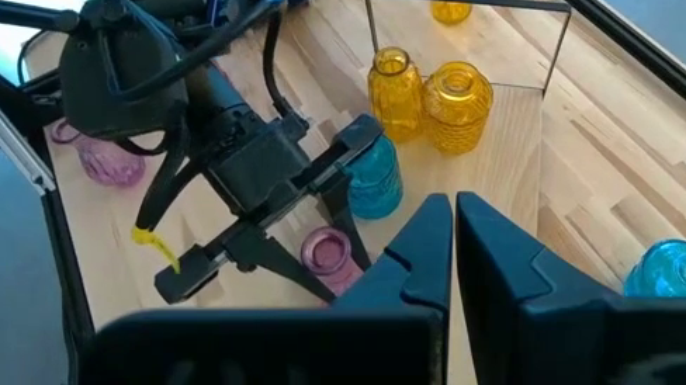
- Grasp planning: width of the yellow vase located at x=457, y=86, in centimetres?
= 6.5
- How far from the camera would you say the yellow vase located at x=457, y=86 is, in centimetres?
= 43.7
